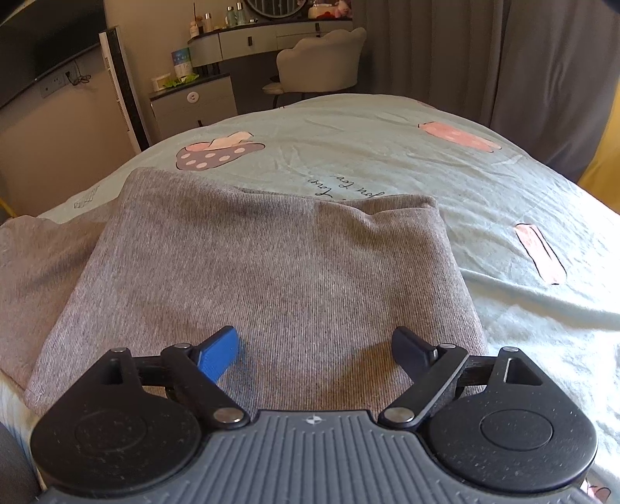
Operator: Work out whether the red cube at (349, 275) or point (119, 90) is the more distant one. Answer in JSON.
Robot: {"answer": null}
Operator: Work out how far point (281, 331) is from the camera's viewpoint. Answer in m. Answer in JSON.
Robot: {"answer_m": 0.167}
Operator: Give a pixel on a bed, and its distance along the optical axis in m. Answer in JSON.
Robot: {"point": [504, 175], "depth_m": 0.302}
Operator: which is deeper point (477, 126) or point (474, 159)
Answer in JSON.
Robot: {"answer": "point (477, 126)"}
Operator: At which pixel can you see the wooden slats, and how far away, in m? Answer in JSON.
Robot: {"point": null, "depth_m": null}
